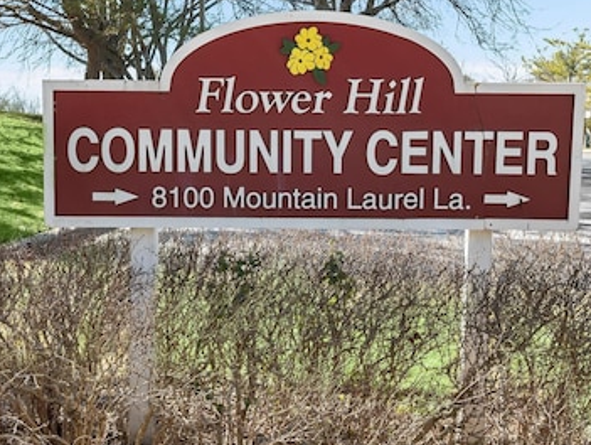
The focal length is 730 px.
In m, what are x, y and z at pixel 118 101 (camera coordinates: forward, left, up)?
(3.42, 0.83, 0.57)

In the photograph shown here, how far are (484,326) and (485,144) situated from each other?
2.84 ft

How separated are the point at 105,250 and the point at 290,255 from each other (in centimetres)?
137

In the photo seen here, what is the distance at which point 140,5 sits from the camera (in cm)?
1235

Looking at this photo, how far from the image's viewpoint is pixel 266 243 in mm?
6082

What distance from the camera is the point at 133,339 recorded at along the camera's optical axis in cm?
295

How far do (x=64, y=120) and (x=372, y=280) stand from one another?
5.42ft

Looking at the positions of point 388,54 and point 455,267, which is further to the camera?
point 455,267

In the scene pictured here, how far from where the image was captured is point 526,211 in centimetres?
346

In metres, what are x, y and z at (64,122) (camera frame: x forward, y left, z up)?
(3.43, 1.08, 0.47)

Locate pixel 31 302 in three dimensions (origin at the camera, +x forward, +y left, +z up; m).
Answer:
(2.98, 1.05, -0.31)

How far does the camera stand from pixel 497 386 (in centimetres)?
290

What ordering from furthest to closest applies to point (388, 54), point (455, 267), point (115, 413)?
point (455, 267) > point (388, 54) > point (115, 413)

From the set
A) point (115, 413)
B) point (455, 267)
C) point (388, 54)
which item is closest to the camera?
point (115, 413)

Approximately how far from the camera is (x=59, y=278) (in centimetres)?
322

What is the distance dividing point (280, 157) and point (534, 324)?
52.7 inches

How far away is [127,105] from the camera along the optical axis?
3417mm

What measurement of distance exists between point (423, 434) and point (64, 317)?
144cm

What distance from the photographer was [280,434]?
115 inches

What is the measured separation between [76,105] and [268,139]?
91 cm

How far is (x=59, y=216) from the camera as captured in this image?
3520mm

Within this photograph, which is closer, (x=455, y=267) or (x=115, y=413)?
(x=115, y=413)

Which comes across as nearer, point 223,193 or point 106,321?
point 106,321
